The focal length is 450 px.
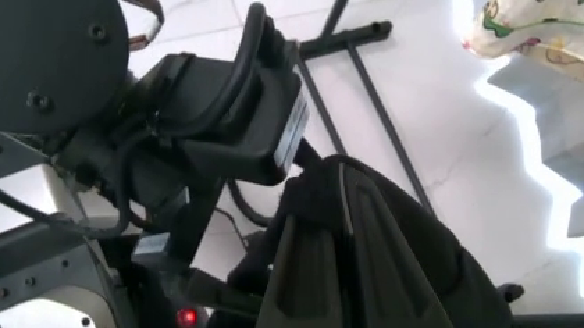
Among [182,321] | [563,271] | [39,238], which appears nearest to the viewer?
[39,238]

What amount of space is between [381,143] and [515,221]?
37.4cm

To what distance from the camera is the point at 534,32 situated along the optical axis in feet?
1.621

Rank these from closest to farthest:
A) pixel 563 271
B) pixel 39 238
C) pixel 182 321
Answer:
1. pixel 39 238
2. pixel 182 321
3. pixel 563 271

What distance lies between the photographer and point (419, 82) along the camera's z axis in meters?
1.144

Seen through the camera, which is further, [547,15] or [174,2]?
[174,2]

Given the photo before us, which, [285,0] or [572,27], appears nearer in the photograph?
[572,27]

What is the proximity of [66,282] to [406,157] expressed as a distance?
32.45 inches

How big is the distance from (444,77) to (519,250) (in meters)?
0.466

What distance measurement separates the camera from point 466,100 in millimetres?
1153

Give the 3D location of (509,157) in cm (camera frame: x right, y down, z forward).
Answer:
(54.3, -1.5, 112.3)

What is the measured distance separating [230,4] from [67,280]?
32.65 inches

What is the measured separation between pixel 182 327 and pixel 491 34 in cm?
54.8

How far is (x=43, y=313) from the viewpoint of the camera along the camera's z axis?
1.286 feet

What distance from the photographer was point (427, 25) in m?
1.201

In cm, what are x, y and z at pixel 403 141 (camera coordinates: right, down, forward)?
(26.7, -5.4, 108.5)

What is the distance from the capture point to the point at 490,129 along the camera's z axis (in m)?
1.139

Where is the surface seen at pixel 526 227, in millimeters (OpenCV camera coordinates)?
(564, 153, 1070)

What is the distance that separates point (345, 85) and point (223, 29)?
1.028ft

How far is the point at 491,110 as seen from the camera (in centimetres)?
115.7

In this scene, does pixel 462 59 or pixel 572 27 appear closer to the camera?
pixel 572 27

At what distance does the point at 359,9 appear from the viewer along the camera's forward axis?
1.175 m

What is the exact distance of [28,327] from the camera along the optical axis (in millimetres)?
387
